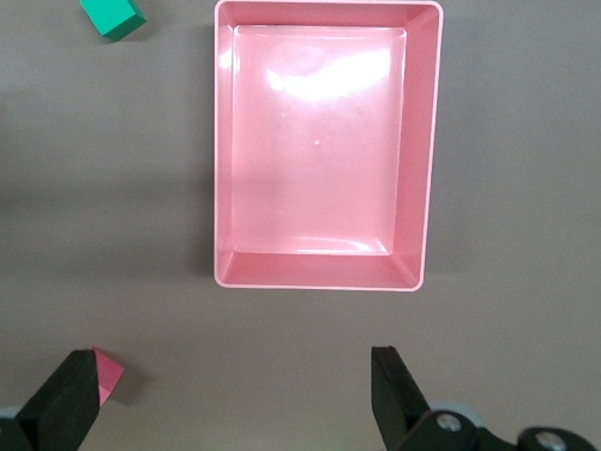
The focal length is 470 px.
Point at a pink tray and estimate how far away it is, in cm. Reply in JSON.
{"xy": [325, 82], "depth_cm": 59.3}
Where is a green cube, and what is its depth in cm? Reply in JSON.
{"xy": [109, 4], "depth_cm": 54.0}
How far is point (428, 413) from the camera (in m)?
0.11
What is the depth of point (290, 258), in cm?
62.0
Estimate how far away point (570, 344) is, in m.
0.65
